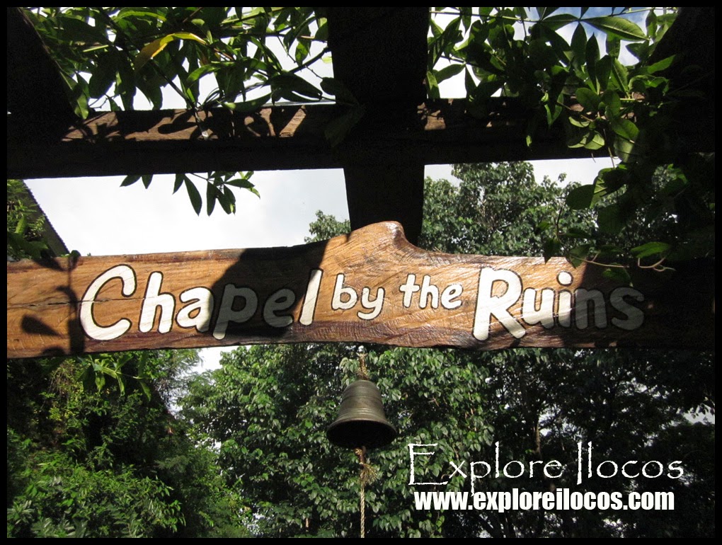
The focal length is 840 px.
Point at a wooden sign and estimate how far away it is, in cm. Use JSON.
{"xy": [346, 298], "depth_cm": 227.8}
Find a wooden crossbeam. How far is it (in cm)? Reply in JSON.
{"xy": [275, 142], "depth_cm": 232.5}
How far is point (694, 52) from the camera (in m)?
2.241
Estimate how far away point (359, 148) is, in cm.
231.8
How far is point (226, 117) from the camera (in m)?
2.335
